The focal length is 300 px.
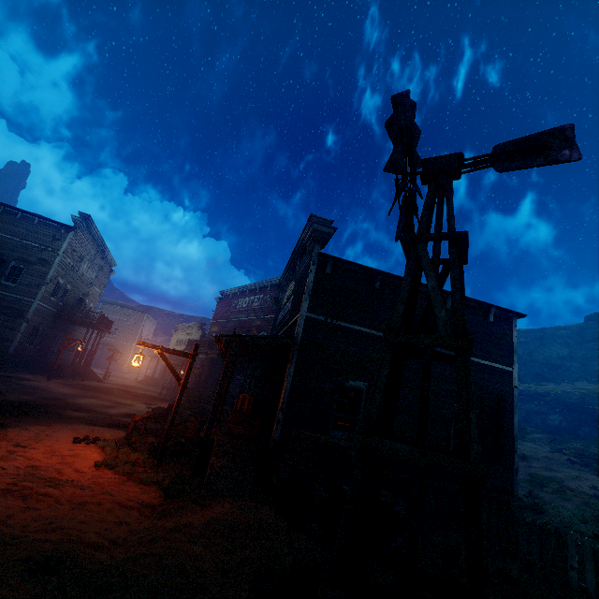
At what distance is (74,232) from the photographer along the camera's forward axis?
939 inches

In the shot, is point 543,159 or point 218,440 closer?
point 543,159

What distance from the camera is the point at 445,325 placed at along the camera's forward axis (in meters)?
4.07

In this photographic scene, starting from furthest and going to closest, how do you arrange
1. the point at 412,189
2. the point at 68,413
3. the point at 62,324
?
the point at 62,324 → the point at 68,413 → the point at 412,189

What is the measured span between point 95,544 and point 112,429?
315 inches

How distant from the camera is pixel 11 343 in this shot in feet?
68.1

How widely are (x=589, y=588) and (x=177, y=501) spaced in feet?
28.0

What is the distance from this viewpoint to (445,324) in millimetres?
4070

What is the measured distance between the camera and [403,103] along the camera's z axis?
521 cm

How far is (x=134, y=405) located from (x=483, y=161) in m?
20.3

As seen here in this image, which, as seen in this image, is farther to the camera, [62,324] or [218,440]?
[62,324]

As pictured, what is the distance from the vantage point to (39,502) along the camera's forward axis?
4.97 meters

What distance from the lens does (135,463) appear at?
7.90 metres

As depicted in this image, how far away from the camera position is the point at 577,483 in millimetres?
20391

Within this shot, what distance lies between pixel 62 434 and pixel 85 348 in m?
21.9

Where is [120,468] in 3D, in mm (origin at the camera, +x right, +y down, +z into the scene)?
(-4266, 4021, 7129)

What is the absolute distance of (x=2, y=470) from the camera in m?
5.86

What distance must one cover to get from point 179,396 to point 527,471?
27.2 m

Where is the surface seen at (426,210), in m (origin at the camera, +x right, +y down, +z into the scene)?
(2.18, -1.54, 5.15)

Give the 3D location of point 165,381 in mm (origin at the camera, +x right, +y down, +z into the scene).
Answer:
(-15920, 9707, 35500)

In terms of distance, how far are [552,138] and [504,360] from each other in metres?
8.19

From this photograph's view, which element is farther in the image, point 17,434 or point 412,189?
point 17,434

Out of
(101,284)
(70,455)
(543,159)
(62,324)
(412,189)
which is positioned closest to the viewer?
(543,159)
